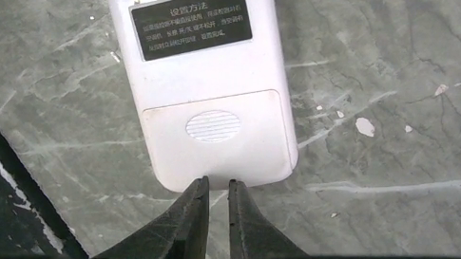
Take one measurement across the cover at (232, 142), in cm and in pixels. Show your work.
Actual size ≈ 4.8 cm
Opposite edges: (152, 155), (285, 134)
Size in the image = sqrt((285 - 152)^2 + (155 - 134)^2) = 135 px
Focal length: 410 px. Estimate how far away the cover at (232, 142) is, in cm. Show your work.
Depth = focal length * actual size / size in the image = 410 * 4.8 / 135 = 14.6 cm
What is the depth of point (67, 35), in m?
0.16
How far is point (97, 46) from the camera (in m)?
0.16
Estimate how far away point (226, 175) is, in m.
0.15
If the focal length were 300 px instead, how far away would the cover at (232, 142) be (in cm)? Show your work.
Depth = focal length * actual size / size in the image = 300 * 4.8 / 135 = 10.7 cm
